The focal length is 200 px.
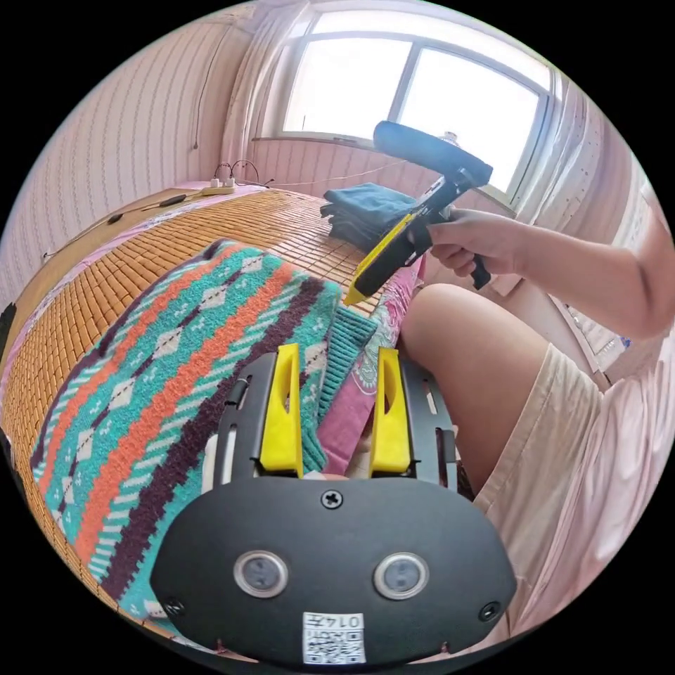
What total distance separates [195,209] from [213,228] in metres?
0.326

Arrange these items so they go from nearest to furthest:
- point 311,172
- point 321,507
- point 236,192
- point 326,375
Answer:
point 321,507, point 326,375, point 236,192, point 311,172

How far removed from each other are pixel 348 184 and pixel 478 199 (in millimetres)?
963

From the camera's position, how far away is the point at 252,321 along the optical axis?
0.258 metres

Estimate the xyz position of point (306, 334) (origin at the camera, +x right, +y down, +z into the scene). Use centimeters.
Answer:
(-4.5, -1.4, 26.3)

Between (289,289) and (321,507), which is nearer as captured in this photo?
(321,507)

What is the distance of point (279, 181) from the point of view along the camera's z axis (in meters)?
1.411

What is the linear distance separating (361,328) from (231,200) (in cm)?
98.9

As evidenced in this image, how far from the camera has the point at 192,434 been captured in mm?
154

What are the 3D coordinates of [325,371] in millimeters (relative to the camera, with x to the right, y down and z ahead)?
(-19, 33, 239)

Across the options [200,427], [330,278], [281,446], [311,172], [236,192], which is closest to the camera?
[281,446]

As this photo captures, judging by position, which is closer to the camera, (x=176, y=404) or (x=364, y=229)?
(x=176, y=404)

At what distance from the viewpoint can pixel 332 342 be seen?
10.98 inches

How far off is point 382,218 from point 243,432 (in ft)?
1.829

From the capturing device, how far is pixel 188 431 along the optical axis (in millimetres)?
155

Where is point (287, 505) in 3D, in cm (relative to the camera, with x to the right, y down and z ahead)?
(-1.4, 4.4, 4.2)

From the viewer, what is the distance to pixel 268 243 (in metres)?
0.470

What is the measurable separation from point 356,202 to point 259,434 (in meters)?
0.606

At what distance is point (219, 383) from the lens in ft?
0.645

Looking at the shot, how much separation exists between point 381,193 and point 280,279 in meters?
0.537

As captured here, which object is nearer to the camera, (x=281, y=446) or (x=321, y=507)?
(x=321, y=507)

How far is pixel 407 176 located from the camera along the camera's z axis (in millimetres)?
993

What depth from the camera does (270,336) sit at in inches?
9.79
